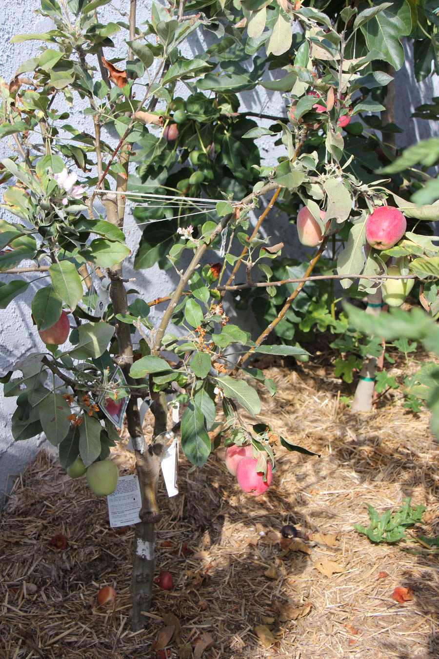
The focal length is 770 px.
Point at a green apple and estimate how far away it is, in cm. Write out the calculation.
Pixel: (395, 288)
Endpoints: (393, 306), (397, 266)
Size in pixels = √((397 - 393)² + (306 - 266)²) = 40 px
True size ≈ 6.6 cm
Distance from the camera = focal length × true size / size in pixels = 770 × 6.6 / 40 = 127.0 cm
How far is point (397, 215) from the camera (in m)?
1.17
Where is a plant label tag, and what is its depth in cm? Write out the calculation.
Pixel: (171, 468)
Endpoints: (169, 496), (174, 437)
Size in pixels = √((174 - 169)² + (496 - 437)²) = 59 px
True size ≈ 11.1 cm
Distance from the camera = focal length × true size / size in pixels = 770 × 11.1 / 59 = 144.9 cm
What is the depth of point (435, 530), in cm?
174.9
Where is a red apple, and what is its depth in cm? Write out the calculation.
Pixel: (385, 227)
Endpoints: (372, 246), (397, 208)
Size in pixels = √((397 - 372)² + (246 - 208)²) = 45 px
True size ≈ 6.9 cm
Distance from the camera = focal length × true size / size in pixels = 770 × 6.9 / 45 = 118.1 cm
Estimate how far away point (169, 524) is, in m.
1.78
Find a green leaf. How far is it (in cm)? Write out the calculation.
Pixel: (195, 435)
Endpoints: (190, 401), (199, 466)
Size in pixels = √((199 - 190)² + (466 - 401)²) = 66 px
True size ≈ 10.4 cm
Distance from the camera = focal length × true size / size in pixels = 770 × 10.4 / 66 = 121.3 cm
